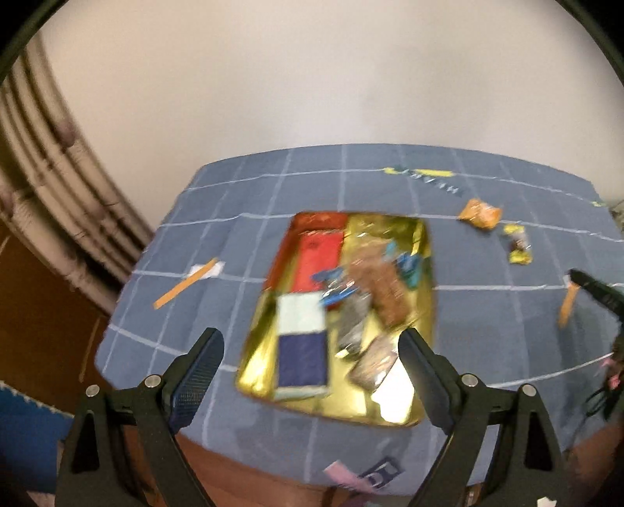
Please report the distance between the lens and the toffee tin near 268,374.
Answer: ~0.246 m
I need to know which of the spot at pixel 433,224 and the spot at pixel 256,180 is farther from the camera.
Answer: the spot at pixel 256,180
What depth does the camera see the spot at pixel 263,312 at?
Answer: ~0.256 m
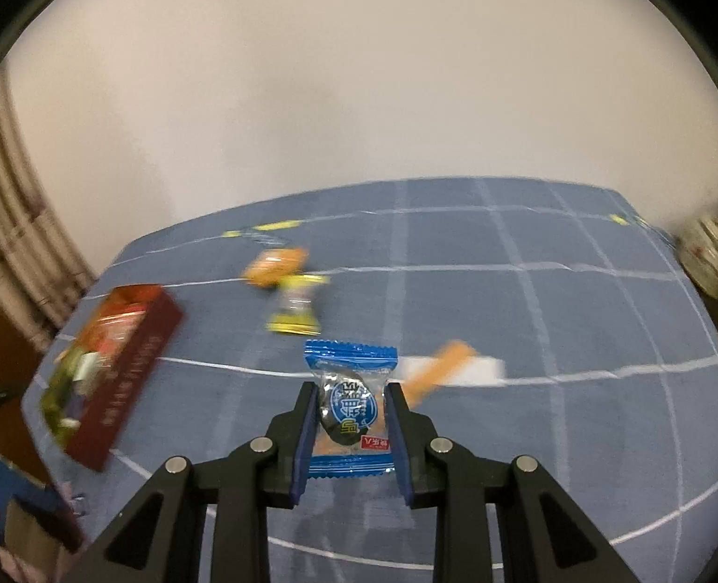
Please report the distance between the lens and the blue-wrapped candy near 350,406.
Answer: ~0.108 m
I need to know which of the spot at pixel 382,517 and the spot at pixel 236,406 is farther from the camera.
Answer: the spot at pixel 236,406
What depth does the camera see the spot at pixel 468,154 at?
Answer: ~0.402 m
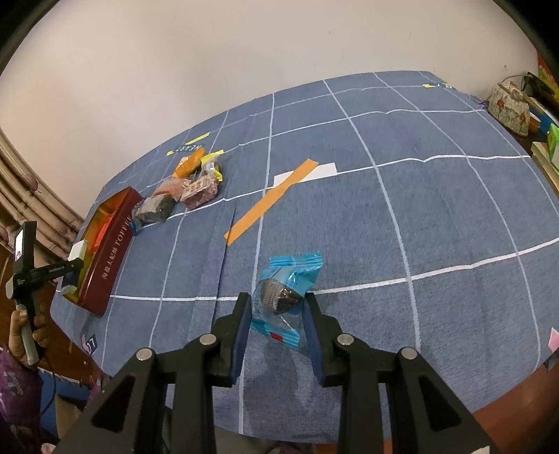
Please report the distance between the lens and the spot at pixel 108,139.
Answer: ~0.517 m
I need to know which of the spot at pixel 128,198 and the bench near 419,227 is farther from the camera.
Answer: the spot at pixel 128,198
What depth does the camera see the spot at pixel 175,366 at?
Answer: ~0.064 m
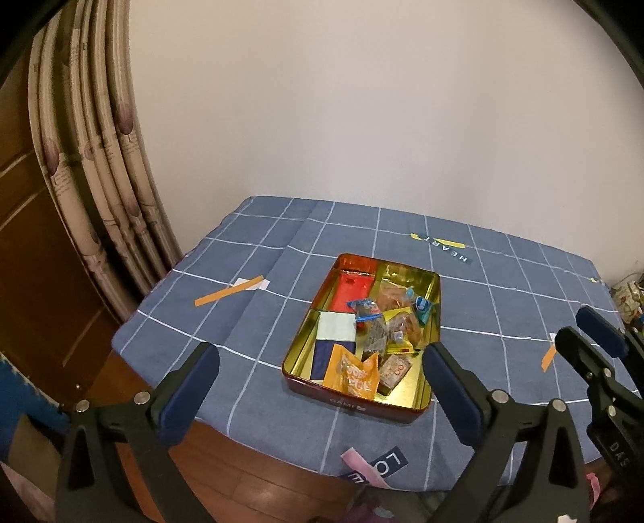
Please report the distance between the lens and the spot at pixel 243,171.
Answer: ~0.693 m
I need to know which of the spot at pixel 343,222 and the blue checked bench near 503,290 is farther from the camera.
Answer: the spot at pixel 343,222
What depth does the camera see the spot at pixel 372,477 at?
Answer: ~0.205 m
